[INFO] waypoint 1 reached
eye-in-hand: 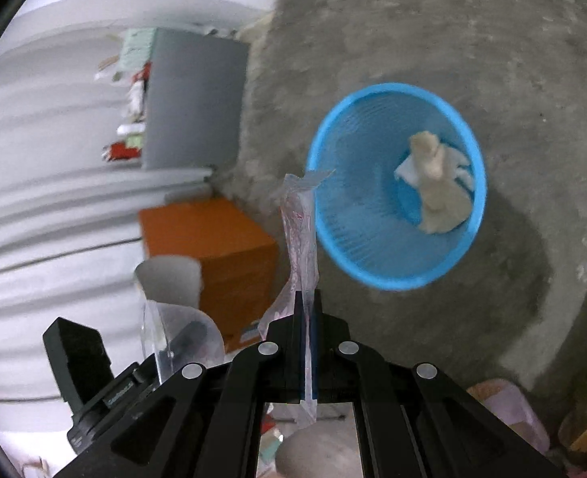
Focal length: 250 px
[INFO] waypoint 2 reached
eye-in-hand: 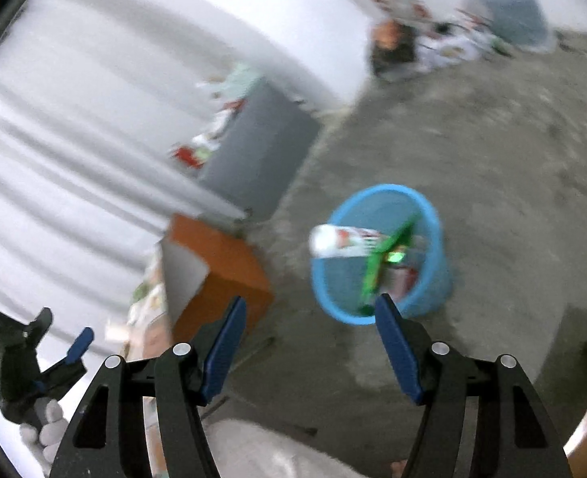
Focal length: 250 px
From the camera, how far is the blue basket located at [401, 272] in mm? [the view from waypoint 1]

254 millimetres.

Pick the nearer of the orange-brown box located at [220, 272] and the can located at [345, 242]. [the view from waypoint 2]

The can.

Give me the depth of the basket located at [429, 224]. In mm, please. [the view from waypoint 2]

332 millimetres.

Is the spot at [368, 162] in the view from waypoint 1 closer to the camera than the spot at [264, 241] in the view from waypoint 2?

Yes.

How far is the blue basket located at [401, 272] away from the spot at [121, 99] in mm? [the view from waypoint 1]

1233 millimetres.

